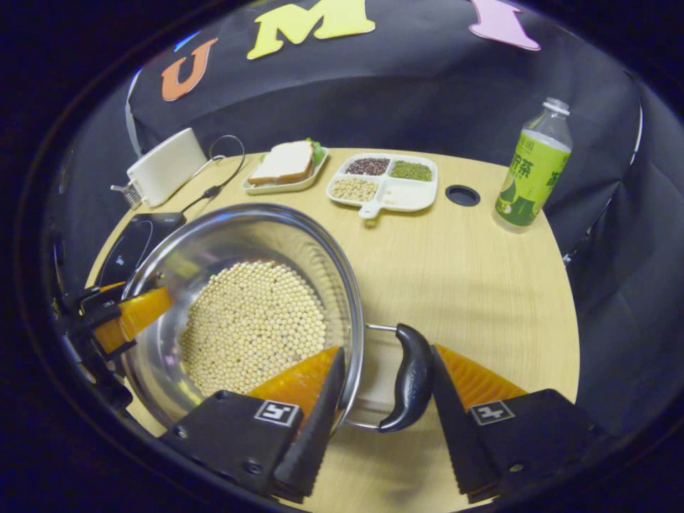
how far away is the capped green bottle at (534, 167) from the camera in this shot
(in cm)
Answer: 16.5 centimetres.
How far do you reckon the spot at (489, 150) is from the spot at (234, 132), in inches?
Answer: It comes to 29.8 inches.
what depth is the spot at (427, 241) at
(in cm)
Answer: Looks like 26.3 centimetres.
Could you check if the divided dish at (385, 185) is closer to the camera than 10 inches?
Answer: No.
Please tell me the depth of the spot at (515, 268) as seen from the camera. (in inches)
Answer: 8.4 inches, roughly.
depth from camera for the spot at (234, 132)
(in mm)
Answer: 582 millimetres.
